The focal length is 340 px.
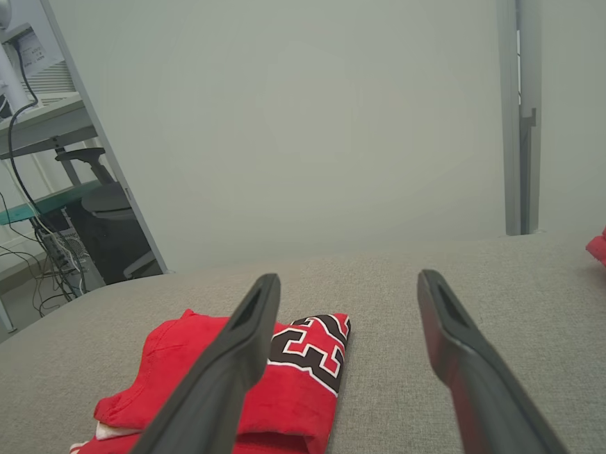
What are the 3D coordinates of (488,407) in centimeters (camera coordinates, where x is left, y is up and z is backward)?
(-3.5, -3.5, -6.2)

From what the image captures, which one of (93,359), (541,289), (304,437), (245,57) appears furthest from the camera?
(245,57)

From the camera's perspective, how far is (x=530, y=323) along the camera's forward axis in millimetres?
289

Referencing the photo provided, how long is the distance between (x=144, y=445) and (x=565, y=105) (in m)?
0.810

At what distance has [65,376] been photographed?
0.444m

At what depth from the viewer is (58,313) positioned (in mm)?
684

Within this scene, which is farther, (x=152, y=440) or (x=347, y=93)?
(x=347, y=93)

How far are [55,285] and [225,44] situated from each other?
1239 millimetres

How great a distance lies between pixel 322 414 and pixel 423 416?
0.074 metres

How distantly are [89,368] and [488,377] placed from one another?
497 millimetres

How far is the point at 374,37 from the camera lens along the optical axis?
660 millimetres

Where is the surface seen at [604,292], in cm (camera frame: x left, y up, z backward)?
(-29.2, -6.5, -29.9)

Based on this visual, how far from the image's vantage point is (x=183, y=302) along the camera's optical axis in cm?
54.4

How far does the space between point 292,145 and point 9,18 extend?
87.4 centimetres

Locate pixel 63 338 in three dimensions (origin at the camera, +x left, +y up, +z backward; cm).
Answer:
(36.0, -16.9, -55.6)

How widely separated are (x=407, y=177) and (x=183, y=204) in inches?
23.40

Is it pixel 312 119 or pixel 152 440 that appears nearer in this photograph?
pixel 152 440

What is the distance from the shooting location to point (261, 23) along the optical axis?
0.710 metres

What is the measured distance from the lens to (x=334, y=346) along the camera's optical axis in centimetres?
29.9

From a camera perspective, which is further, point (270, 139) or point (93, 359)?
point (270, 139)

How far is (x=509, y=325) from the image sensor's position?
294 millimetres

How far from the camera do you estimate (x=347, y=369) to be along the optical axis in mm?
305

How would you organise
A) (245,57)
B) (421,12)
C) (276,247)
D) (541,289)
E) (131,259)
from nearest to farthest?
(541,289), (421,12), (245,57), (276,247), (131,259)
